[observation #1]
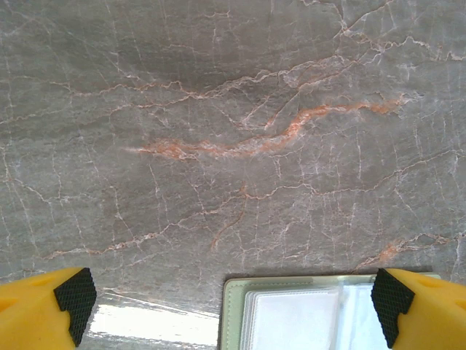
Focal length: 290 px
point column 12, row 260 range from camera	147 mm
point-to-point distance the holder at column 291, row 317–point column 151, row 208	108 mm
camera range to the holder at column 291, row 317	175 mm
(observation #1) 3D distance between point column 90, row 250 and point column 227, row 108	109 mm
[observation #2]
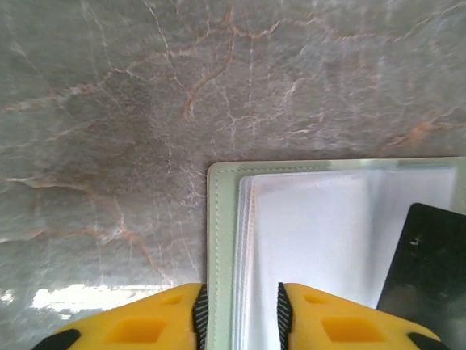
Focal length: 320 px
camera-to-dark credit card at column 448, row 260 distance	121 mm
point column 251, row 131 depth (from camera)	133 mm
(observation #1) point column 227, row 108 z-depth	163 mm
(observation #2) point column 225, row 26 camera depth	121 mm
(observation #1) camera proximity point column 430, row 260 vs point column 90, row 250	point column 90, row 250
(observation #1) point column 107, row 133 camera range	150 mm
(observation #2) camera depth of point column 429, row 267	127 mm
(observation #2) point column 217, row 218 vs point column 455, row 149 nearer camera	point column 217, row 218
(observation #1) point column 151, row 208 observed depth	159 mm
